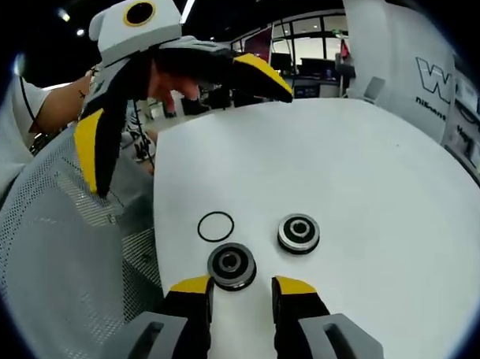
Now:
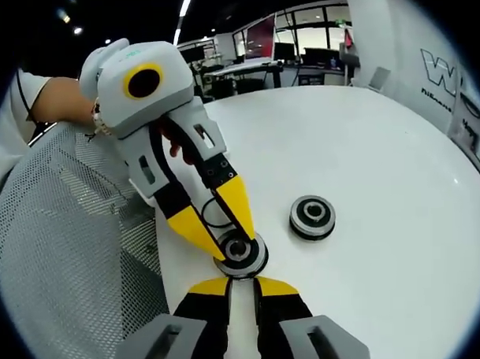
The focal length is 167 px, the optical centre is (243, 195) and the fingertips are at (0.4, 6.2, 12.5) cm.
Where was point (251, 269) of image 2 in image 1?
[240, 280]
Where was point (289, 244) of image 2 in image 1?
[277, 258]
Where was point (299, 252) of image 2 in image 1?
[286, 265]
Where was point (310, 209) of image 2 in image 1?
[295, 226]
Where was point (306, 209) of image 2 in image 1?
[292, 226]
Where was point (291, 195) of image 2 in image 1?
[279, 212]
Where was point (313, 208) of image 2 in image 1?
[298, 225]
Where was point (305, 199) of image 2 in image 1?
[291, 217]
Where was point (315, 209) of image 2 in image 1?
[300, 226]
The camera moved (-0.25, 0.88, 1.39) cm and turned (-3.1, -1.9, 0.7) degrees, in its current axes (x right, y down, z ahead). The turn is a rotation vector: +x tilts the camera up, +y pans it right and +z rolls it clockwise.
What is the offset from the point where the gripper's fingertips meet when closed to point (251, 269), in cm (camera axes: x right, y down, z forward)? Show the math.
Match in image 1: (240, 280)
Lens distortion: small
Without the rotation = (240, 280) rotated by (3.1, 1.9, -0.7) degrees = (247, 269)
Parallax in x = 247 - 251 = -4 px, too small to triangulate
Estimated depth ≈ 11.2 cm
Right of the camera ≈ 0.6 cm
Down from the camera ≈ 5.4 cm
From the fingertips = (right, down, depth) - fingertips = (0.6, 5.4, 11.2) - (0.4, 6.2, 12.5) = (0.2, -0.8, -1.3) cm
Between the fingers? yes
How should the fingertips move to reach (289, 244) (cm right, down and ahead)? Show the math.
Match in image 1: (277, 258)
Lens distortion: small
Without the rotation = (277, 258) rotated by (3.1, 1.9, -0.7) degrees = (283, 248)
Parallax in x = 283 - 289 = -6 px, too small to triangulate
Estimated depth ≈ 13.9 cm
Right of the camera ≈ 4.1 cm
Down from the camera ≈ 4.4 cm
From the fingertips = (right, down, depth) - fingertips = (4.1, 4.4, 13.9) - (0.4, 6.2, 12.5) = (3.7, -1.8, 1.4) cm
Between the fingers? no
